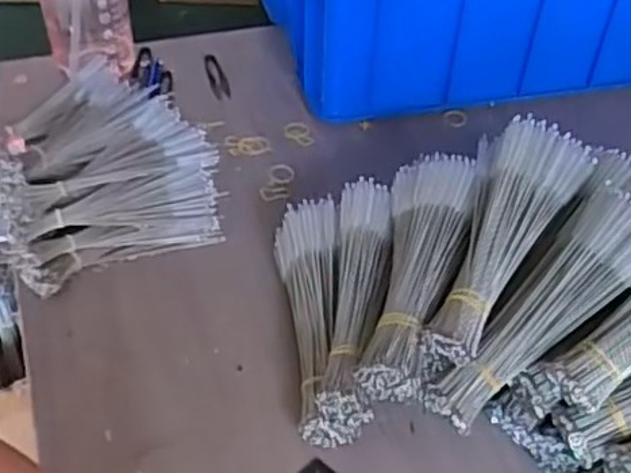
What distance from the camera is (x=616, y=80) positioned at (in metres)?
1.12

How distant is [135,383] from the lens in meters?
0.73

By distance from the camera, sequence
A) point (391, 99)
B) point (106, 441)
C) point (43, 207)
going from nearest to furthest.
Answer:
point (106, 441) < point (43, 207) < point (391, 99)

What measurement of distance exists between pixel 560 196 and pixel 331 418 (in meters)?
0.28

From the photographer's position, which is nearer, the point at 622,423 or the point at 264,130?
the point at 622,423

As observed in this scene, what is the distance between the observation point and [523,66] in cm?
107.5

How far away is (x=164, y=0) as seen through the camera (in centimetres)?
280.1

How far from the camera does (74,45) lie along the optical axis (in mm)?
1075

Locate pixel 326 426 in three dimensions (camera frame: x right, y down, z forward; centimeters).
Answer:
(0.9, 16.2, 65.9)

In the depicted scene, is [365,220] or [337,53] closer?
[365,220]

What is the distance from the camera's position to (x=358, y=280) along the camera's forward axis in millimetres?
713

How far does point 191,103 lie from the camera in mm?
1094

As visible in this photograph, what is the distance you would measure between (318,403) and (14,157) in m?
0.43

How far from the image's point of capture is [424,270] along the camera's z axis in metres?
0.68

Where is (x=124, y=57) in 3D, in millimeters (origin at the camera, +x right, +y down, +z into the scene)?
(-267, -252, 1097)

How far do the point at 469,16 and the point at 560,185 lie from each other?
1.281 feet

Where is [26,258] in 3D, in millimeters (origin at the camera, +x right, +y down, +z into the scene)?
(-290, 22, 786)

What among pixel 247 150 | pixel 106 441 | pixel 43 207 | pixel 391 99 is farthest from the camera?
pixel 391 99

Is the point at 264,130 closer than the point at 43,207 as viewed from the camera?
No

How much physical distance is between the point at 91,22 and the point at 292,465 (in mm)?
665

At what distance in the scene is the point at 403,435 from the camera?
28.06 inches

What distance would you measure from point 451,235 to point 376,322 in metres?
0.11

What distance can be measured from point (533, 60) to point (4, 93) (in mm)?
726
